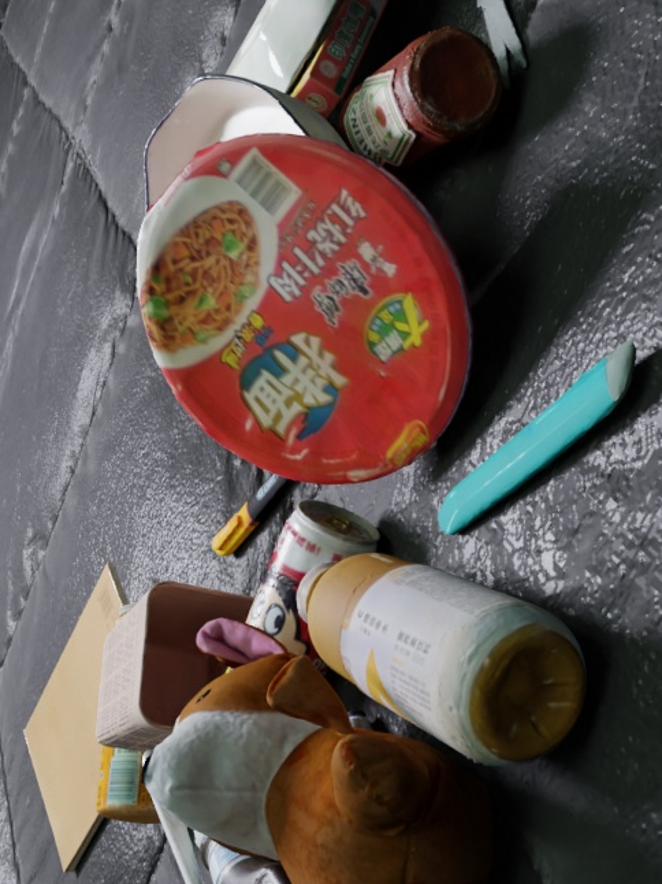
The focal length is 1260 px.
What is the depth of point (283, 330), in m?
0.636
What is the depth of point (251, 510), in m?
0.825
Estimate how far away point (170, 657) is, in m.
0.752
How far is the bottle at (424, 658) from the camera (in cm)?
57.7
